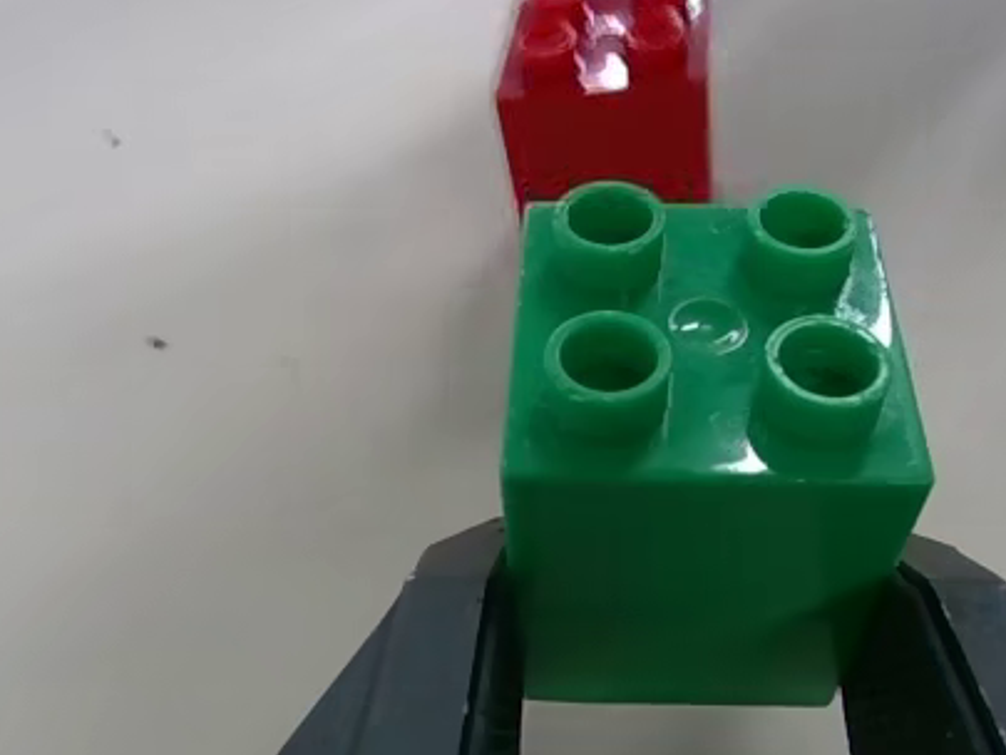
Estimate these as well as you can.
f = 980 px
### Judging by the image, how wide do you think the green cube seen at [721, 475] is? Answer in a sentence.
The breadth of the green cube seen at [721, 475] is about 0.031 metres.

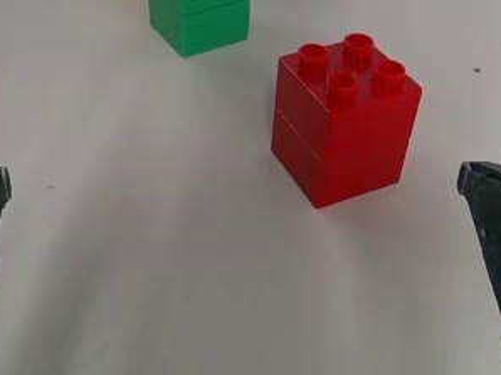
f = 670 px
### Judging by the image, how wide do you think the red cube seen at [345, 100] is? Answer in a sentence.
The breadth of the red cube seen at [345, 100] is about 0.041 metres.

